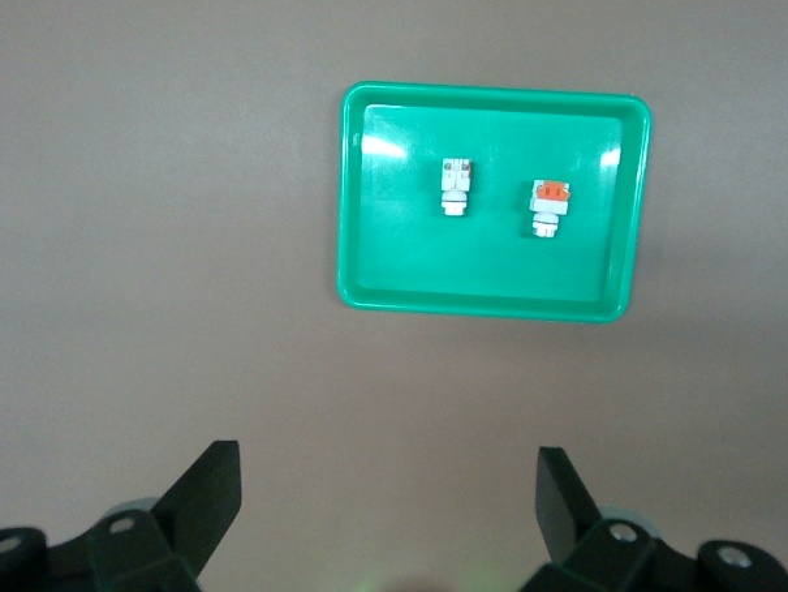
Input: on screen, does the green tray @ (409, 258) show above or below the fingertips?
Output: above
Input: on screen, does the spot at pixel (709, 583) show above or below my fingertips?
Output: below
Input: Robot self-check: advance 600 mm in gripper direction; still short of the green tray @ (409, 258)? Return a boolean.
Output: false
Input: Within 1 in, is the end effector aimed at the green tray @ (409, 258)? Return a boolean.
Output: false
